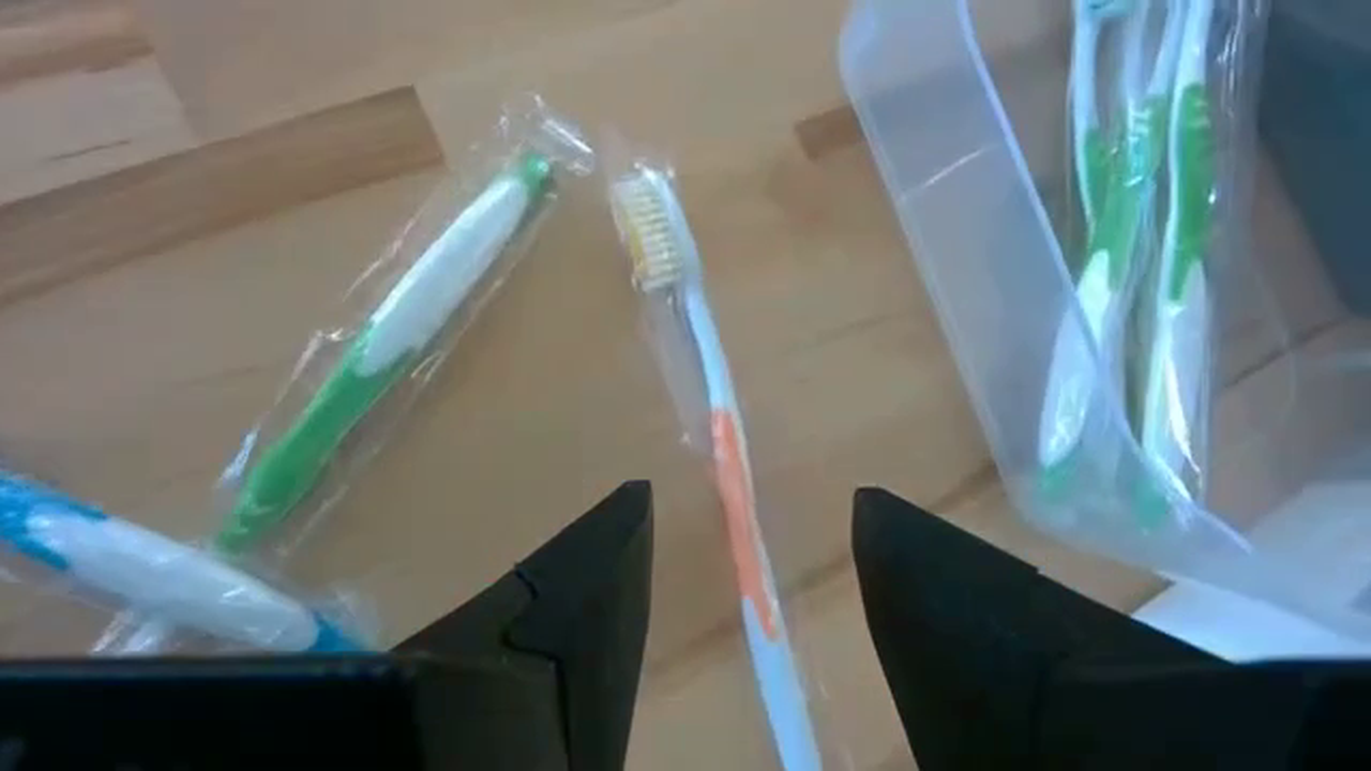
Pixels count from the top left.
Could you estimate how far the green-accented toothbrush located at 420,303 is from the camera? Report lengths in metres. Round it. roughly 0.17 metres
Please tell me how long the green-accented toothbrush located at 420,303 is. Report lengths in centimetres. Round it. roughly 12 centimetres
